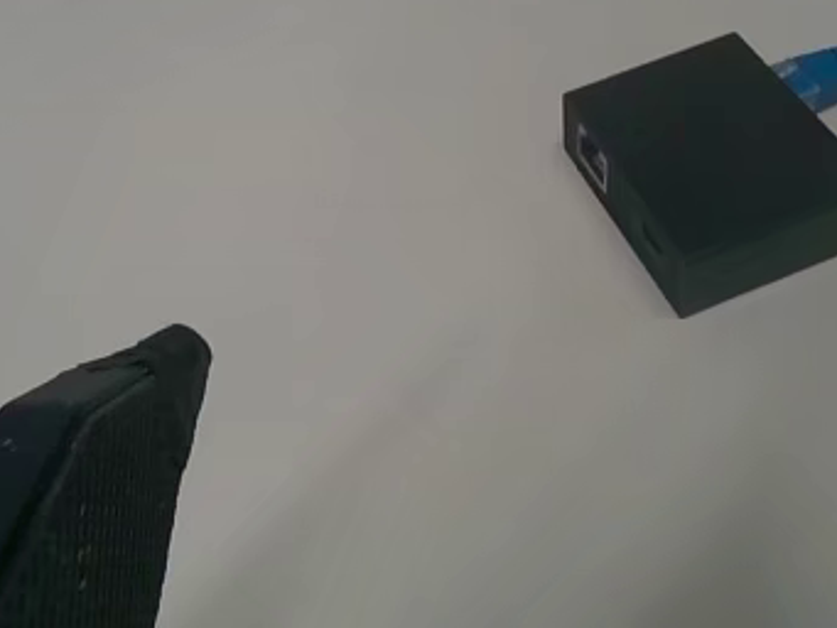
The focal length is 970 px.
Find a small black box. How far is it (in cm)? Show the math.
Location: (720, 175)
Edge pixels: (610, 212), (823, 125)
Size in the image = √((823 - 610)² + (212 - 125)²) = 230 px
Physical size ≈ 4.6 cm
Depth = focal length × physical size / size in the image = 970 × 4.6 / 230 = 19.4 cm
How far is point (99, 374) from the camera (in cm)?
8.7
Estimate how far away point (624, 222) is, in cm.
20.3
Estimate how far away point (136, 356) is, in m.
0.093
